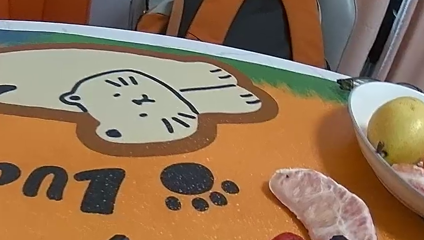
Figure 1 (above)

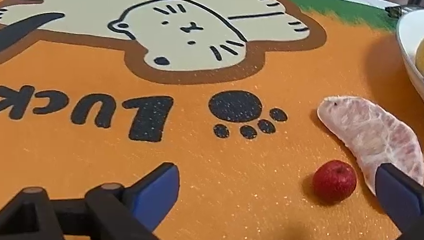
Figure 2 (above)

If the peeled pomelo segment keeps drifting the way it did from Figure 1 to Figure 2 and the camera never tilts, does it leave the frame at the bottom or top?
top
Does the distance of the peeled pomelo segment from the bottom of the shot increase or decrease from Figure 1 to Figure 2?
increase
